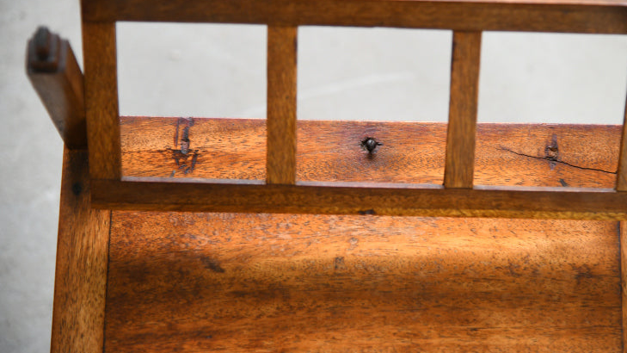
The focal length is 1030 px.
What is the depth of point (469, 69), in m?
0.925
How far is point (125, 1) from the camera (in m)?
0.911
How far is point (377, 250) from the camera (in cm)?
106.0
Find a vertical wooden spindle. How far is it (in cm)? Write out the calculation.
Pixel: (281, 103)
Edge pixels: (281, 26), (281, 182)
Apparent span = 182 − 26 = 156 px
Real span ≈ 14.0 cm
Distance = focal length × real span ÷ apparent span = 1030 × 14.0 ÷ 156 = 92.4 cm
